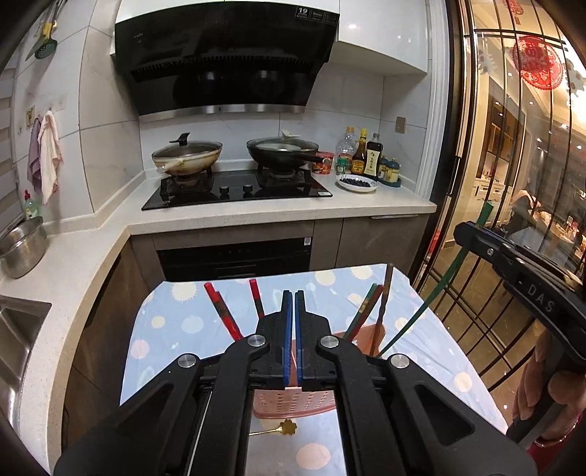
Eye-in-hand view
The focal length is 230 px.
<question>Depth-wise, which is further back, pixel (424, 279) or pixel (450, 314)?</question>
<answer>Pixel (424, 279)</answer>
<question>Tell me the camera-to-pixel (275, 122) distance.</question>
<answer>About 1.123 metres</answer>
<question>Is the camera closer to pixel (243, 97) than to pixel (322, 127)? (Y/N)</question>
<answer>Y</answer>
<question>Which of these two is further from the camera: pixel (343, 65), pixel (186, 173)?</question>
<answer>Pixel (343, 65)</answer>
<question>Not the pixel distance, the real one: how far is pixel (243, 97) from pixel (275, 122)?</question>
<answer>About 0.243 metres</answer>
